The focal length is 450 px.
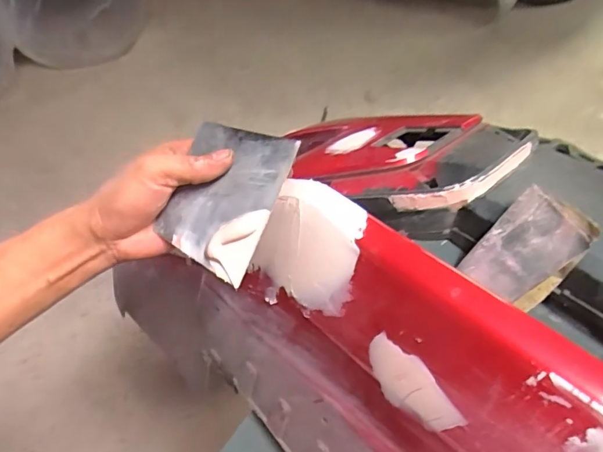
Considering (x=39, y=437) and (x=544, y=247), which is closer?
(x=544, y=247)

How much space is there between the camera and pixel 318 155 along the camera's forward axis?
1.857 ft

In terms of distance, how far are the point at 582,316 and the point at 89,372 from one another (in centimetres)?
132.2

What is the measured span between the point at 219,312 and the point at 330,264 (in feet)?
0.555

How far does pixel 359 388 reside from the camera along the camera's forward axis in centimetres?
34.7

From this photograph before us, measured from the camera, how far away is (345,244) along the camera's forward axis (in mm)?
331

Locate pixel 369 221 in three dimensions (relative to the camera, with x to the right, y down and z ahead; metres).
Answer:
(0.052, -0.003, 0.341)

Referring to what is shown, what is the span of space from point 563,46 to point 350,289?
2.269 m

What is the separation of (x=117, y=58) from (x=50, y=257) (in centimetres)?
221.5

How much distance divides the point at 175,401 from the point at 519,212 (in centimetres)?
111.7

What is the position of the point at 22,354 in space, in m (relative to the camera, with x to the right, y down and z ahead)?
(-0.836, 0.384, 1.348)

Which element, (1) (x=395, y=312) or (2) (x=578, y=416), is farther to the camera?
(1) (x=395, y=312)

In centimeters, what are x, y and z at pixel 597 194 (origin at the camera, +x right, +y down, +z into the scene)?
(29.3, -3.1, 44.5)

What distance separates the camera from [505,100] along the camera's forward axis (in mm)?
1830

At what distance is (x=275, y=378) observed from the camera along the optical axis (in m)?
0.412

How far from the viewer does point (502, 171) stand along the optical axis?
1.507 ft

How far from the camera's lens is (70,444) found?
1.211 metres

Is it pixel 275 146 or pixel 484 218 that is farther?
pixel 484 218

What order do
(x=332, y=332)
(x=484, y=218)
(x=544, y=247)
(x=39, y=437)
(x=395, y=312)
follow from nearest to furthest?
(x=395, y=312) < (x=332, y=332) < (x=544, y=247) < (x=484, y=218) < (x=39, y=437)

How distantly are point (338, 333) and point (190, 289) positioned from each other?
218mm

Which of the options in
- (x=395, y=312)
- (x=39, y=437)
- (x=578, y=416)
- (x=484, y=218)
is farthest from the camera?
(x=39, y=437)

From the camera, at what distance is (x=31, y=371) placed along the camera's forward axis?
1322 millimetres

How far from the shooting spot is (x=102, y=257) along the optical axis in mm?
359
